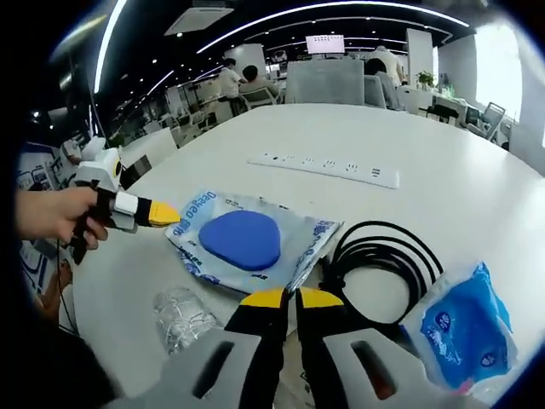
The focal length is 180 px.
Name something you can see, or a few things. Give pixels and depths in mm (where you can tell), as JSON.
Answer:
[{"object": "clear plastic packet", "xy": [181, 319]}, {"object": "white power strip", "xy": [328, 168], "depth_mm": 317}, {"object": "coiled black cable", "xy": [383, 256]}, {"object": "small blue pouch", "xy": [460, 324]}, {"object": "white table", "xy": [460, 187]}]

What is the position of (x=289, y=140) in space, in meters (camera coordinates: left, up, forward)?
(-0.001, 0.177, 0.447)

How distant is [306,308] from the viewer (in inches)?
3.33

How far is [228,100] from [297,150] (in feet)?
12.249

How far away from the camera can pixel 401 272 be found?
15.5cm

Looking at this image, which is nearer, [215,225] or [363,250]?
[363,250]

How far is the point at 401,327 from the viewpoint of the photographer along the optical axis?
0.297ft

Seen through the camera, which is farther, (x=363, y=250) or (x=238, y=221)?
(x=238, y=221)

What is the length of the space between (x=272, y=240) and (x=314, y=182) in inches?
5.34

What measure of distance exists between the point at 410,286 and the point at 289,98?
1.115 m

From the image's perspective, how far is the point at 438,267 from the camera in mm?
126

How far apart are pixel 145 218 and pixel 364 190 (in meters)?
0.304

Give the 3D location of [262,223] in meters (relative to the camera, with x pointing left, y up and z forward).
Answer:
(0.032, -0.018, 0.219)

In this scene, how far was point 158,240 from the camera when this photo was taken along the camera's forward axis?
24.7cm

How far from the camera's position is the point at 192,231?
0.233m

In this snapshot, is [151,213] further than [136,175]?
No

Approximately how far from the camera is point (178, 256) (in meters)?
0.218

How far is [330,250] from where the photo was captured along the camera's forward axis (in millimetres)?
193
